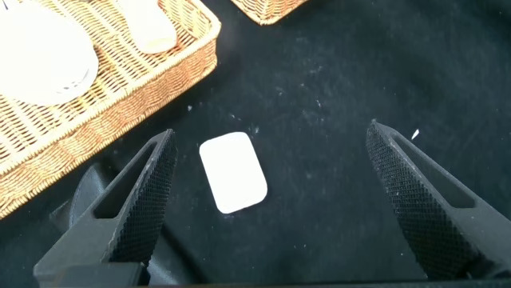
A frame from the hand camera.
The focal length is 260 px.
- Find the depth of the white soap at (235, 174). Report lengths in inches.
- The white soap at (235, 174) sits about 11.3 inches away.
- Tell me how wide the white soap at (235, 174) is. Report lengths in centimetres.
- Just about 5.9 centimetres.
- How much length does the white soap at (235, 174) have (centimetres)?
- close to 8.4 centimetres
